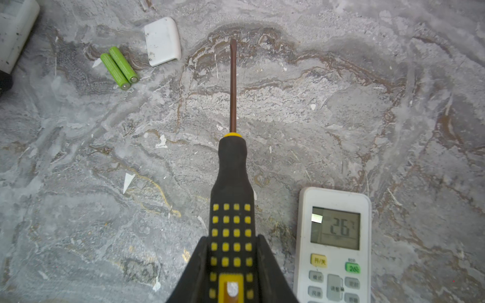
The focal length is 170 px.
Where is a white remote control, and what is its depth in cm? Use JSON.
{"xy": [332, 260], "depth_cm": 13.4}
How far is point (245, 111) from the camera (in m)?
0.17
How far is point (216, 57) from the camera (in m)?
0.18
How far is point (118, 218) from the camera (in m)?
0.17
